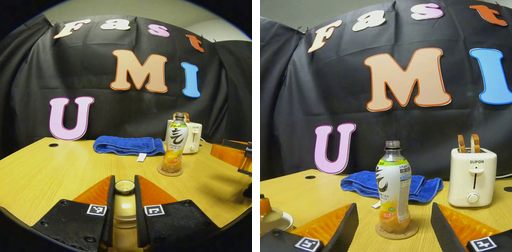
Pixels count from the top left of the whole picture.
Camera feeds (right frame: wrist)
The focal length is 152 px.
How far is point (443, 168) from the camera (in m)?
0.670
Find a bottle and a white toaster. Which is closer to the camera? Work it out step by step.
Bottle: at (394, 190), depth ≈ 27.5 cm
White toaster: at (473, 177), depth ≈ 35.4 cm
Depths: 27.5 < 35.4
Closer: bottle
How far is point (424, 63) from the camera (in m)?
0.658
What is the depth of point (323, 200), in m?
0.434
